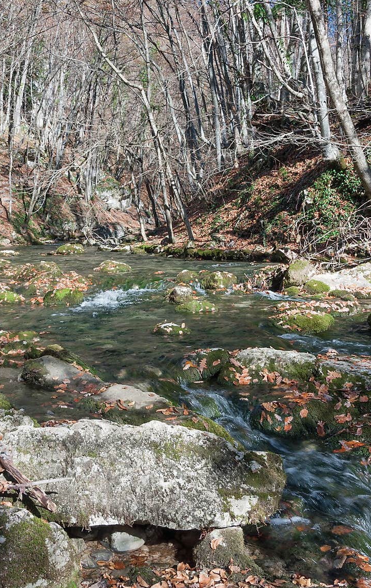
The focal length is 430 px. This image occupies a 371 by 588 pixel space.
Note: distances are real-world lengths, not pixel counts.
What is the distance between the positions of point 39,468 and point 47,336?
4.97 metres

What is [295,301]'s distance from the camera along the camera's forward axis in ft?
32.8

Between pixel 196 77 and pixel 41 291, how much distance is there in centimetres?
1968

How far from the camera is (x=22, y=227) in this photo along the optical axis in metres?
26.3

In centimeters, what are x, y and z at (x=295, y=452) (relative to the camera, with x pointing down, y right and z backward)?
(165, 114, -451)

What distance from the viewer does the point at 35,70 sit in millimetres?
33248

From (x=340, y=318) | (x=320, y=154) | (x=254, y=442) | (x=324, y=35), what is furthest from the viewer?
(x=320, y=154)

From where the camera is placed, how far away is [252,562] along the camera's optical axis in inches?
119

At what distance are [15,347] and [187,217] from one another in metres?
14.8

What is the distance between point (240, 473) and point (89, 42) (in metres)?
32.3

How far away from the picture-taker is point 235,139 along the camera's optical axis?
2087 centimetres

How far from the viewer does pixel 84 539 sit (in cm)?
322

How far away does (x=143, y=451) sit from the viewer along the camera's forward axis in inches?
136

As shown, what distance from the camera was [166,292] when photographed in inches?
446

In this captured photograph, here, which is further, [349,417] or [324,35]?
[324,35]

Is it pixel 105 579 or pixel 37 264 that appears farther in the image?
pixel 37 264

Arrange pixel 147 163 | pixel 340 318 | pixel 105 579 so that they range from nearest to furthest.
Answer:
pixel 105 579
pixel 340 318
pixel 147 163

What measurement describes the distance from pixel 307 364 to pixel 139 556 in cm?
340

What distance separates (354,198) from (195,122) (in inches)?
723

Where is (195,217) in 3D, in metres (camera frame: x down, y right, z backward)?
(-4.23, 0.53, -23.82)

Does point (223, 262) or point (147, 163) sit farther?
point (147, 163)

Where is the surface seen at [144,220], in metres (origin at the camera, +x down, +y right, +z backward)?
(-6.59, -3.70, -38.28)

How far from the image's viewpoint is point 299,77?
23480 millimetres
